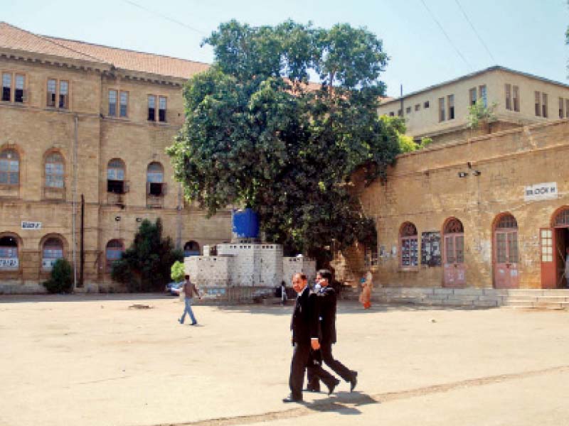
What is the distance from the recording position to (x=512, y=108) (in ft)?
131

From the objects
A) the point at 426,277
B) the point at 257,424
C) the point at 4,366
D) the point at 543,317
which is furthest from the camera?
the point at 426,277

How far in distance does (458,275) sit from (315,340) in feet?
61.9

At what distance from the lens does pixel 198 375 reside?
9242 mm

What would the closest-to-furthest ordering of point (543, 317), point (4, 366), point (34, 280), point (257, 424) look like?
point (257, 424)
point (4, 366)
point (543, 317)
point (34, 280)

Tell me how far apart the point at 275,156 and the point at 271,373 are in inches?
665

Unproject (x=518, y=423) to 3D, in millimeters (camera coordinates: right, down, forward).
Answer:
(2324, 2098, 6363)

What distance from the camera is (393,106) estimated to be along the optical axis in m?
47.8

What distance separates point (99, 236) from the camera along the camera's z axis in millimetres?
38906

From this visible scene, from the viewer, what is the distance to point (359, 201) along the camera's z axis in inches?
1208

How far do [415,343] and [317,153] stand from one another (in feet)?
50.5

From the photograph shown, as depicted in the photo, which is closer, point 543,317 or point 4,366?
point 4,366

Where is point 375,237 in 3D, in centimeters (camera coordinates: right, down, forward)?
(428, 115, 2992)

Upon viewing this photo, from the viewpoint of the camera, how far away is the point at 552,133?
22.1 m

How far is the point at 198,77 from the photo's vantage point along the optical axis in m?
26.8

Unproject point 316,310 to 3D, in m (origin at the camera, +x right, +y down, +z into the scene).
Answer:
(0.39, 1.21, 7.91)

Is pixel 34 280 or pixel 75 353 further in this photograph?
pixel 34 280

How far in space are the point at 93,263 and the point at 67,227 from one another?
2.63 metres

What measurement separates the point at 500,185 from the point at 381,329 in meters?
10.7

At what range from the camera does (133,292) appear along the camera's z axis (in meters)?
38.9

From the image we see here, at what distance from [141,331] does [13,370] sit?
629 centimetres

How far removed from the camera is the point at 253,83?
26.8 metres
